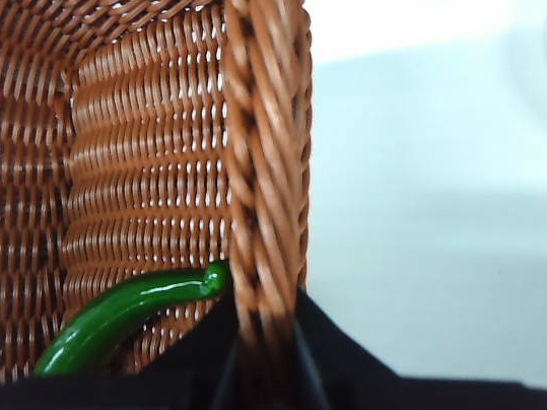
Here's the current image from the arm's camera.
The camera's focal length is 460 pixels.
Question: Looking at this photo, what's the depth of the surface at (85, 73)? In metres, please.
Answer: 0.241 m

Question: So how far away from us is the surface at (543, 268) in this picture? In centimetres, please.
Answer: 26.4 cm

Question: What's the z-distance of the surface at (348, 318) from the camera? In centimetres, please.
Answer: 29.8 cm

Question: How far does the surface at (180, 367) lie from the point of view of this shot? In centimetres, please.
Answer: 8.1 cm

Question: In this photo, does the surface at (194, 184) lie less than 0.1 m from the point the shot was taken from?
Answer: No

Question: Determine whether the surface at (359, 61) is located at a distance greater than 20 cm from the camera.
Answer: Yes

